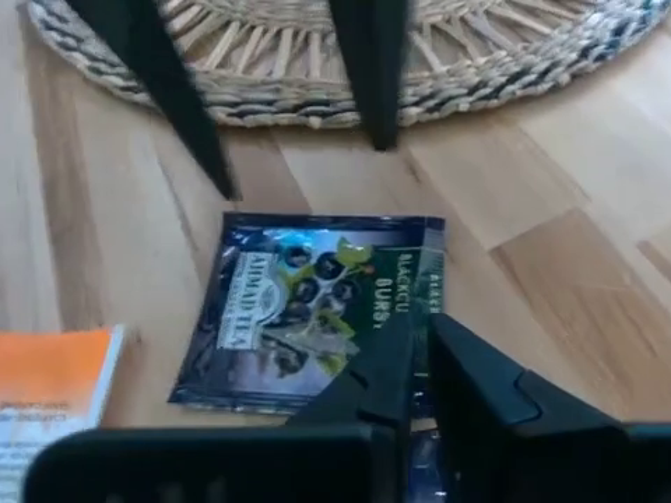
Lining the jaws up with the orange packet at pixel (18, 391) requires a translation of 0.113 m to the left and 0.026 m down.
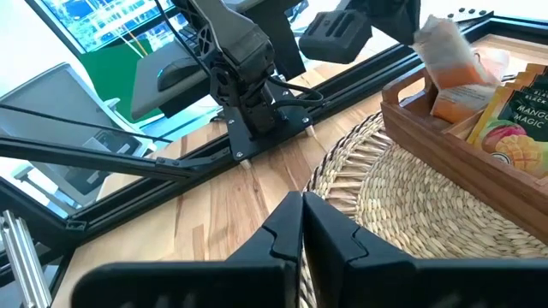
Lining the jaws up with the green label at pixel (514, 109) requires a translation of 0.175 m to the right and 0.012 m up.
